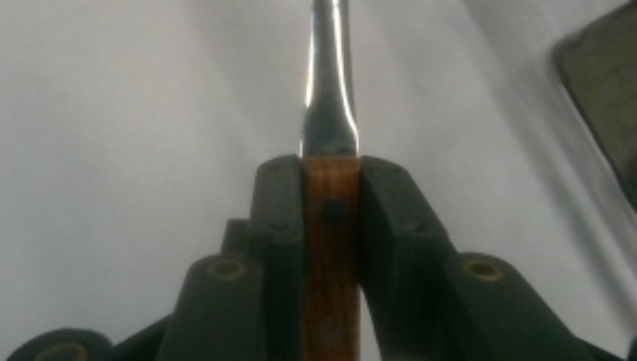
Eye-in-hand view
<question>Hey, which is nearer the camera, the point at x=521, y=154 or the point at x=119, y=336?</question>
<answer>The point at x=119, y=336.</answer>
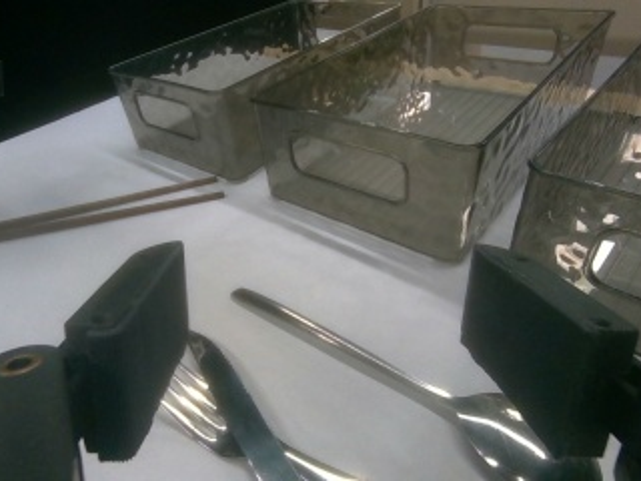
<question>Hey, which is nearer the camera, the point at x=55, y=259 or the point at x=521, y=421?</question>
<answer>The point at x=521, y=421.</answer>
